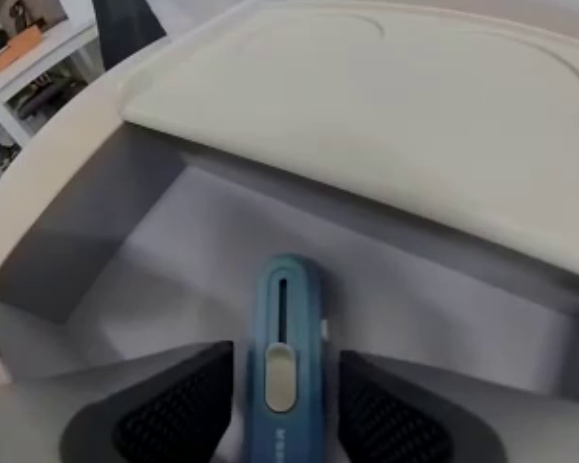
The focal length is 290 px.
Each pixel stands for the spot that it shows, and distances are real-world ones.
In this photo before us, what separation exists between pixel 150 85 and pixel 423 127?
0.142 metres

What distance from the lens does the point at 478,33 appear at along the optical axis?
0.116m

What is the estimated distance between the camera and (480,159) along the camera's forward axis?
0.271 feet

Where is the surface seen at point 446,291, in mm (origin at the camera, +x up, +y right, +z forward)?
(-29, 71, 123)

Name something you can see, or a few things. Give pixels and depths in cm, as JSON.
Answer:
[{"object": "box", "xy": [306, 224], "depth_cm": 15.4}, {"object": "blue utility knife", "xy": [281, 396], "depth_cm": 10.0}]

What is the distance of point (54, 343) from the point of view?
13.1 centimetres

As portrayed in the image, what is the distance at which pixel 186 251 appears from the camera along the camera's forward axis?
6.30 inches

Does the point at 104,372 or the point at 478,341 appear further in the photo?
the point at 478,341

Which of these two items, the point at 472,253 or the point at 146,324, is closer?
the point at 472,253

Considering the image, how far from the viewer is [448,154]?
0.086 m

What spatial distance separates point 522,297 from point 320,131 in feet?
0.383

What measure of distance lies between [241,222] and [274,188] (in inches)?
1.08

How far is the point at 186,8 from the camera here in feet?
0.798

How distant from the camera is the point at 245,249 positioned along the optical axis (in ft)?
0.504

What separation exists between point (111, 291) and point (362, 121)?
0.164 m

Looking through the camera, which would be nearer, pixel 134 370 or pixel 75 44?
pixel 134 370

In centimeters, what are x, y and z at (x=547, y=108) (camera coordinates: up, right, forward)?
(4.6, 10.4, 8.6)

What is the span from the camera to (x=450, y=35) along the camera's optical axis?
119mm
